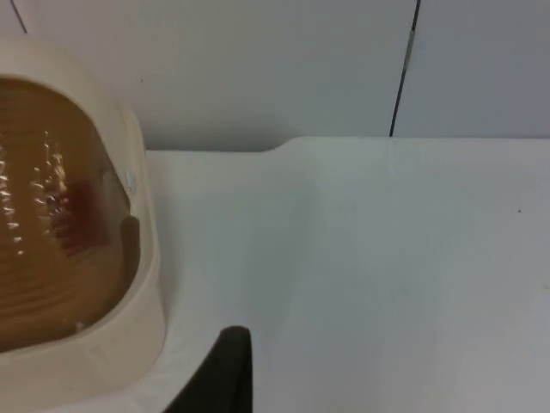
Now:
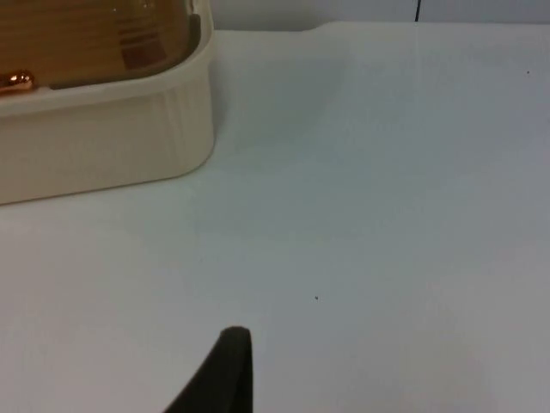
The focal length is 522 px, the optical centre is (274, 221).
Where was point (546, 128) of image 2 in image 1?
[548, 295]
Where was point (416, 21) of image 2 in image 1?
[391, 136]
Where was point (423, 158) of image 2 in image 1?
[412, 346]
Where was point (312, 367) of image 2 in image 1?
out of view
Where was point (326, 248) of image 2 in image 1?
out of view
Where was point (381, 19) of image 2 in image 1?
[352, 132]
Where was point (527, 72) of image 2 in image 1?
[520, 209]
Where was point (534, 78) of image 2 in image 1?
[529, 218]
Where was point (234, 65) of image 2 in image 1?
[187, 204]
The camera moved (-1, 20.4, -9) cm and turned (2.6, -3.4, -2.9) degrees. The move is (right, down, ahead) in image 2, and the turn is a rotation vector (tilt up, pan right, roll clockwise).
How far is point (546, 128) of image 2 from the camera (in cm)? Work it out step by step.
In image 1: (548, 295)
Lens distortion: small
Without the rotation = (548, 295) rotated by (-2.6, 3.4, 2.9) degrees = (586, 337)
Parallax in y = 337 - 128 = 209 px
Pixels from centre = 337 - 221 = 116 px
Depth = (focal length × move down - pixels from centre × move ahead) / parallax = (522 × 20.4 - 116 × (-9)) / 209 = (10648.8 - (-1044)) / 209 = 11692.8 / 209 = 55.9 cm
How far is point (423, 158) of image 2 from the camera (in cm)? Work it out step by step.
In image 1: (412, 346)
Lens distortion: small
Without the rotation = (412, 346) rotated by (-2.6, 3.4, 2.9) degrees = (440, 382)
Parallax in y = 382 - 158 = 224 px
Pixels from centre = 382 - 221 = 161 px
Depth = (focal length × move down - pixels from centre × move ahead) / parallax = (522 × 20.4 - 161 × (-9)) / 224 = (10648.8 - (-1449)) / 224 = 12097.8 / 224 = 54.0 cm
